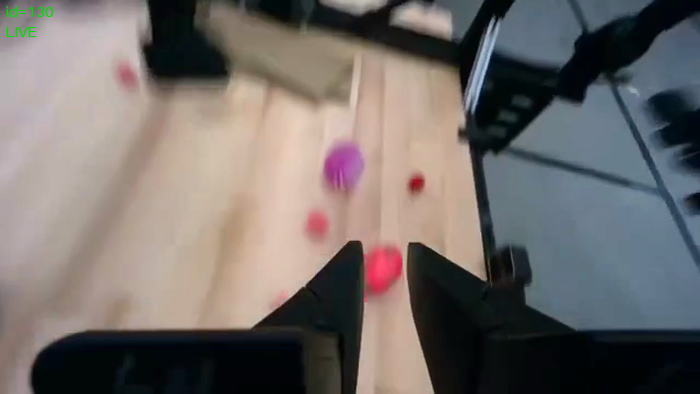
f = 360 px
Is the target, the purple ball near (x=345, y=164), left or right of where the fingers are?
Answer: left
